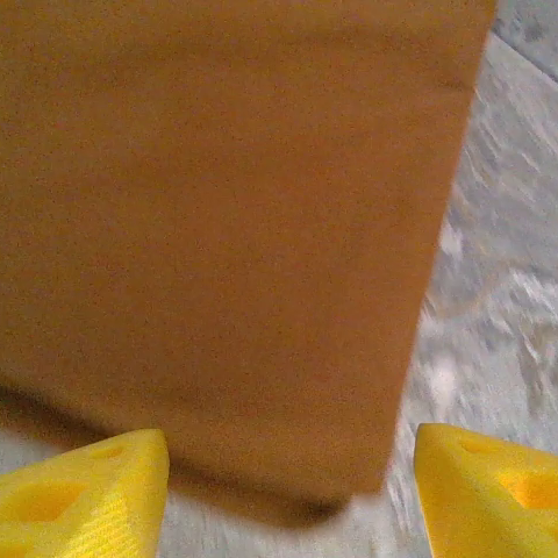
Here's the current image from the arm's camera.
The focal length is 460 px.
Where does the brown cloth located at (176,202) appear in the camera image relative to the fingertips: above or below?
above
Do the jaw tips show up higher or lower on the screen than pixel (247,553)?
higher
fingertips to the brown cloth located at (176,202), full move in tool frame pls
left: 0.033 m / up: 0.034 m / forward: 0.062 m
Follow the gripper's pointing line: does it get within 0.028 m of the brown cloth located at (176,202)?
no
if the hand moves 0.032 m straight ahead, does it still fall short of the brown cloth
yes
